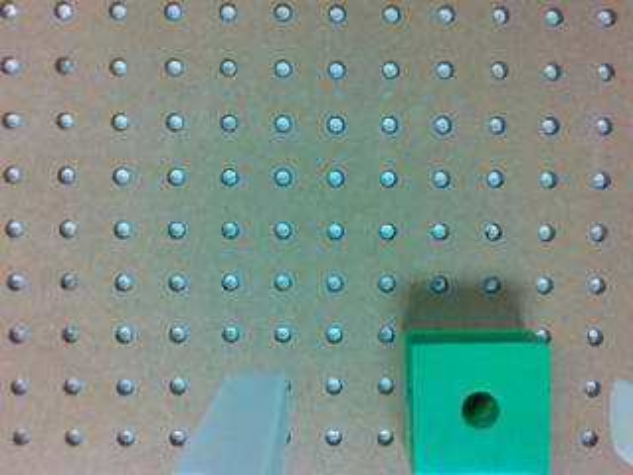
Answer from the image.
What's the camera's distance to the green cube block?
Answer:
around 29 cm
